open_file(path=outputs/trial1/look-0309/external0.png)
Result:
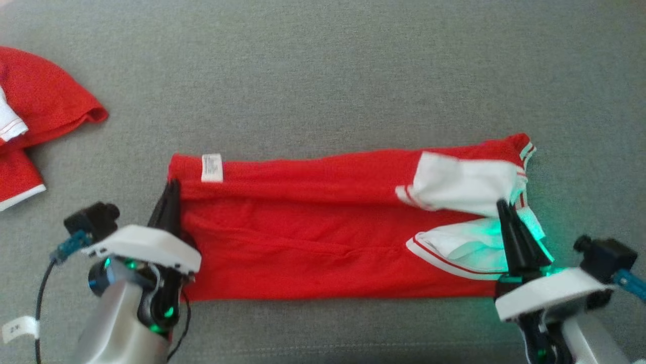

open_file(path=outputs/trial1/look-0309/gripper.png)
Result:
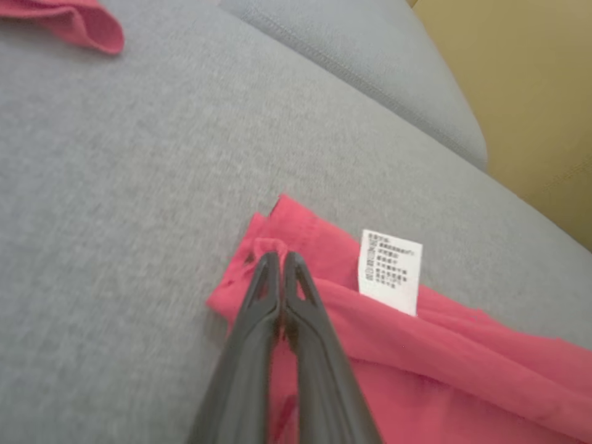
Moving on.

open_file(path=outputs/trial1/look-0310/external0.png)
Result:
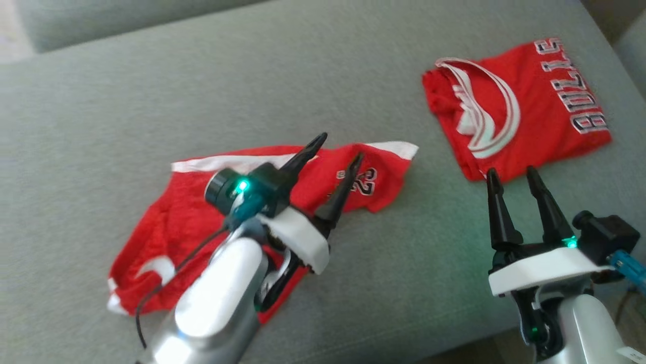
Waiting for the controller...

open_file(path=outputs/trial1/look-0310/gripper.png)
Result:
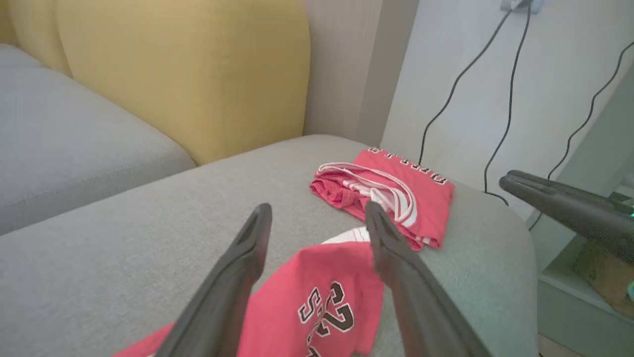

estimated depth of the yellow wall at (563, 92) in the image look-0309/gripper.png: 0.579 m
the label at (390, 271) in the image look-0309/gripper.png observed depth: 0.126 m
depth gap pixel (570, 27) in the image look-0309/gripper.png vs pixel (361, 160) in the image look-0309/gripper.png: 0.408 m
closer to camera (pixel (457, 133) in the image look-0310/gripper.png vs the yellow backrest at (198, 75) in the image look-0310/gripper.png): the yellow backrest at (198, 75) in the image look-0310/gripper.png
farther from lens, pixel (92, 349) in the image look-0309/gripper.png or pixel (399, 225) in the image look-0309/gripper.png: pixel (399, 225) in the image look-0309/gripper.png
